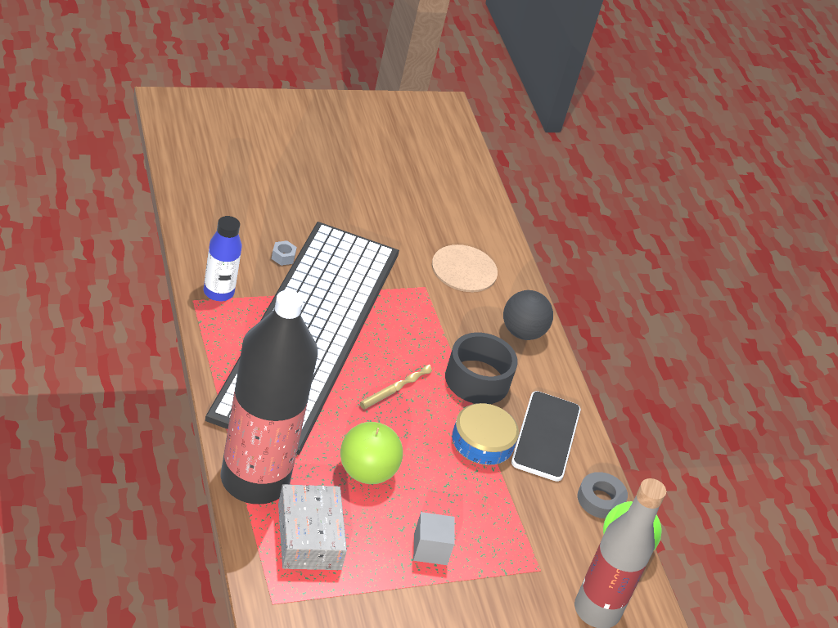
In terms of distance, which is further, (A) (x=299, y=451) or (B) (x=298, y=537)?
(A) (x=299, y=451)

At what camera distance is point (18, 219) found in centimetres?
336.6

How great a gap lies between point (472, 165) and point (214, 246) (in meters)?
0.559

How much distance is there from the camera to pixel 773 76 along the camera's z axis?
14.396 ft

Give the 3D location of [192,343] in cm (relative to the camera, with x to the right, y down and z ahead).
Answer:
(-30.6, 4.0, 211.2)

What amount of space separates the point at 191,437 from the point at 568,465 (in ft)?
3.717

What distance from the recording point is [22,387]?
3029 mm

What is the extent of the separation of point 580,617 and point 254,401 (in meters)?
0.482

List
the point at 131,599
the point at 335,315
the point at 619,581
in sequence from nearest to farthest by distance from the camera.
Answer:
the point at 619,581 → the point at 335,315 → the point at 131,599

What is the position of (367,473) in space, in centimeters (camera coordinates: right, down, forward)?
(-6.5, 19.9, 195.0)

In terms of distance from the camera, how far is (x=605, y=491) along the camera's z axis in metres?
2.063

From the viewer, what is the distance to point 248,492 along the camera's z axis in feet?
6.300

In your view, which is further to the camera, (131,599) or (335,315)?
(131,599)

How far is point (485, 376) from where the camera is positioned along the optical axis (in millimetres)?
2106

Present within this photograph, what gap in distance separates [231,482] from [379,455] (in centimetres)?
18.5

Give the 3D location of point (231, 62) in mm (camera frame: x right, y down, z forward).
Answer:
(-472, -632, 3930)

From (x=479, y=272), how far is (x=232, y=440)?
1.913 ft

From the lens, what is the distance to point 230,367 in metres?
2.093

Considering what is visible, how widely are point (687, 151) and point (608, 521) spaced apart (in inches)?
87.76

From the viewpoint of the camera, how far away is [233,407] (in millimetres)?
1860

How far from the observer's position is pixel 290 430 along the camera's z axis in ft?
6.086

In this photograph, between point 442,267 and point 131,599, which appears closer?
point 442,267

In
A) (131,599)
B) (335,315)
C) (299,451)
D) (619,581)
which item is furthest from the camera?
(131,599)
